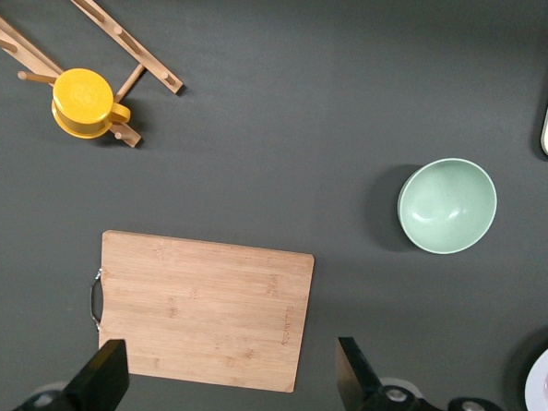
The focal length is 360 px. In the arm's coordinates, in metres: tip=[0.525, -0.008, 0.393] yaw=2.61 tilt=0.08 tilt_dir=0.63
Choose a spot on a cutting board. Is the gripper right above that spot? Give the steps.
Cutting board: pixel (205, 309)
Where the gripper would land: (257, 224)
Error right in the picture ≈ -0.086 m
Error up in the picture ≈ -0.135 m
Picture right, in the arm's axes = (cos(yaw), sin(yaw)) = (cos(2.61), sin(2.61)) = (-0.862, 0.507)
Picture up, in the arm's axes = (-sin(yaw), cos(yaw)) = (-0.507, -0.862)
Move = error right · picture right + error up · picture up = -0.086 · (-0.862, 0.507) + (-0.135) · (-0.507, -0.862) = (0.143, 0.073) m
Target = tip + move = (0.525, -0.008) + (0.143, 0.073) = (0.668, 0.065) m
Distance to move = √(0.143² + 0.073²) = 0.161 m
Lined up (within 0.02 m)? 0.161 ≥ 0.02, so no
